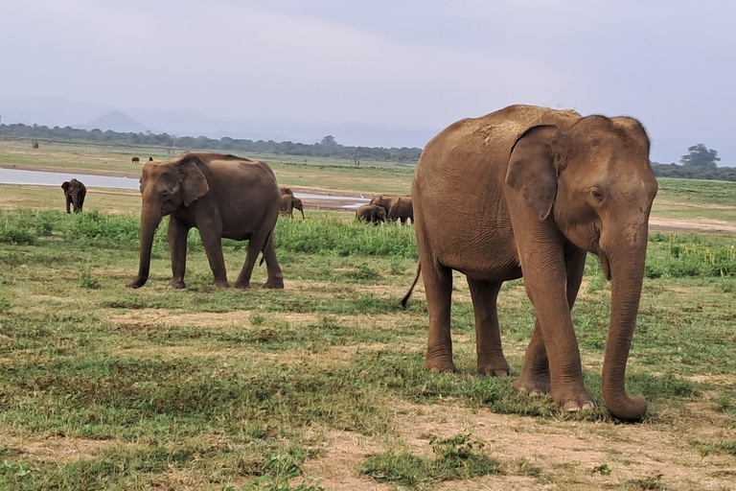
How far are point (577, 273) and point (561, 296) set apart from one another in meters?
0.88

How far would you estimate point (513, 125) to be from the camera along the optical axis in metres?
9.02

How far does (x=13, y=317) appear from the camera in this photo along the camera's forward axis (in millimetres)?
11555

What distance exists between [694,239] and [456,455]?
26.0m

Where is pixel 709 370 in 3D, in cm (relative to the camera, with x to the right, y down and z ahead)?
(375, 137, 1037)

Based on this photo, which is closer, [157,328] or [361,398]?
[361,398]

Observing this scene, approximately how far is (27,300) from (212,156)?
202 inches

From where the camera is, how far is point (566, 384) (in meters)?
8.00

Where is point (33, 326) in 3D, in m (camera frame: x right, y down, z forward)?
(-3.91, 0.95, 11.01)

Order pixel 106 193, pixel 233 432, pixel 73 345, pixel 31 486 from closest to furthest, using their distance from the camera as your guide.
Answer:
pixel 31 486 → pixel 233 432 → pixel 73 345 → pixel 106 193

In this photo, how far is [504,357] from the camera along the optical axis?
1043 cm

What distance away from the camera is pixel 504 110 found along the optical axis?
31.0ft

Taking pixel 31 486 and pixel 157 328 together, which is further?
pixel 157 328

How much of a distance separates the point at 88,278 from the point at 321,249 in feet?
25.9

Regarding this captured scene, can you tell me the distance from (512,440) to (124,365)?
3954mm

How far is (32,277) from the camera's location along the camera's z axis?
15.5 meters

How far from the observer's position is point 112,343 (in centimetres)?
1038

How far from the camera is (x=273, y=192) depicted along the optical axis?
693 inches

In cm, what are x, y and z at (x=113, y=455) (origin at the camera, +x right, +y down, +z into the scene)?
(-165, 136, 611)

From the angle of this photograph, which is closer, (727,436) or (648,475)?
(648,475)

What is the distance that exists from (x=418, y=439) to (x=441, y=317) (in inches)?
118

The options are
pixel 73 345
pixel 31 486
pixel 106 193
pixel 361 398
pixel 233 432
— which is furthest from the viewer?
pixel 106 193

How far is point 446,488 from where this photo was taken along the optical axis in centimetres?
585
